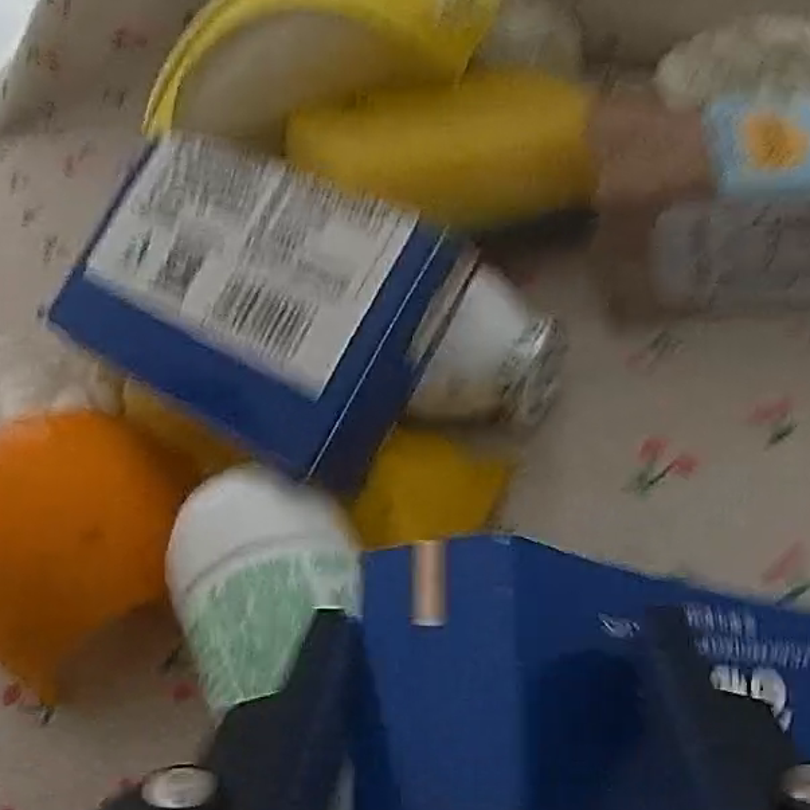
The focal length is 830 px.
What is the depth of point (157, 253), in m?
0.18
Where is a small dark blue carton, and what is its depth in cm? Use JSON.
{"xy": [281, 304], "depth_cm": 16.3}
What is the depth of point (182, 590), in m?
0.15
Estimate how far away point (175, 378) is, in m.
0.17
